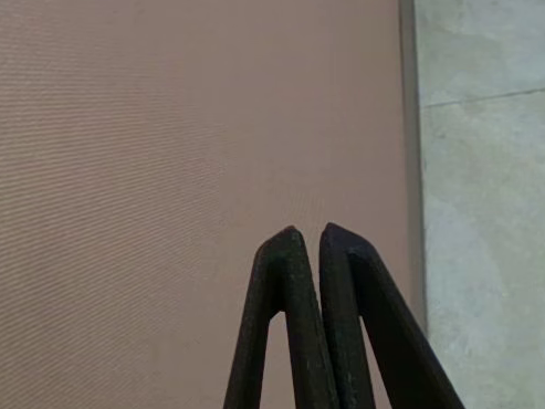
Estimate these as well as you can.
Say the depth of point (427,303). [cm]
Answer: approximately 88.2 cm
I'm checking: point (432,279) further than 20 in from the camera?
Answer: yes
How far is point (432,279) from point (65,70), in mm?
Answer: approximately 672 mm
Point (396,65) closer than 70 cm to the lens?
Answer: no
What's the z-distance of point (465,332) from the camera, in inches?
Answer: approximately 33.6 in
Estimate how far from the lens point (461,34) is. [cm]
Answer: approximately 102.4 cm
